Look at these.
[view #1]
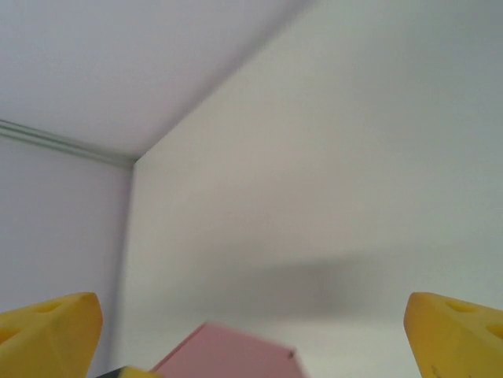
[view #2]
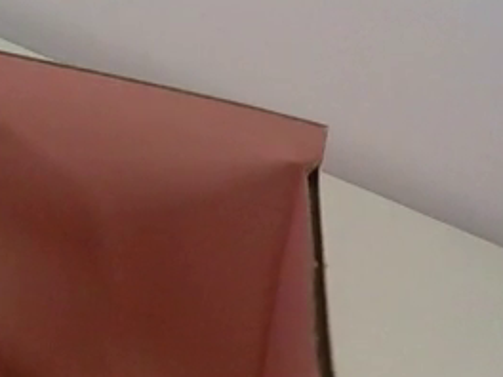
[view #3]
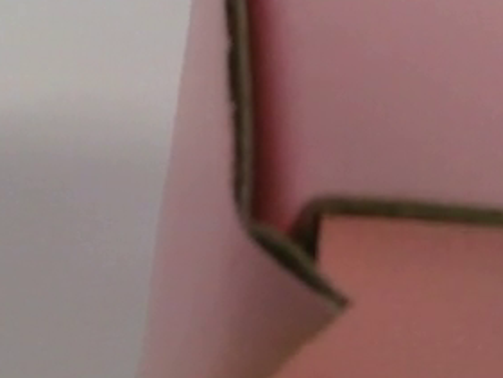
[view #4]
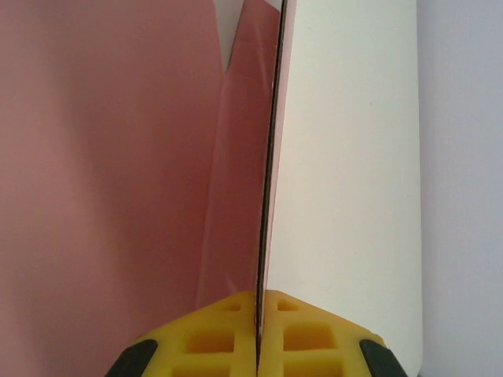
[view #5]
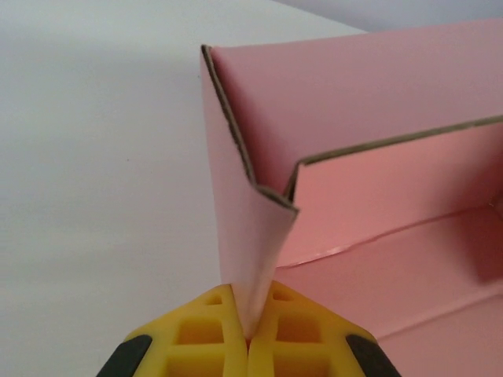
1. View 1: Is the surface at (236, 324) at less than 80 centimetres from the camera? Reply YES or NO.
YES.
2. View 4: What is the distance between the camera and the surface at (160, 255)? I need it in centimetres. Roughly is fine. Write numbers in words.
Fifteen centimetres.
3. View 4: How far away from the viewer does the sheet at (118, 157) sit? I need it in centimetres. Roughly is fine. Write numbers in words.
Thirteen centimetres.
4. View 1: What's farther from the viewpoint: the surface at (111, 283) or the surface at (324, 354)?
The surface at (111, 283).
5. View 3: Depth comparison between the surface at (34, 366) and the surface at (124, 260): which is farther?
The surface at (124, 260).
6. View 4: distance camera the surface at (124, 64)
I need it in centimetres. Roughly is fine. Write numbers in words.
Thirteen centimetres.
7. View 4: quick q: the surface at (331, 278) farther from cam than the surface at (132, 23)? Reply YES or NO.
YES.
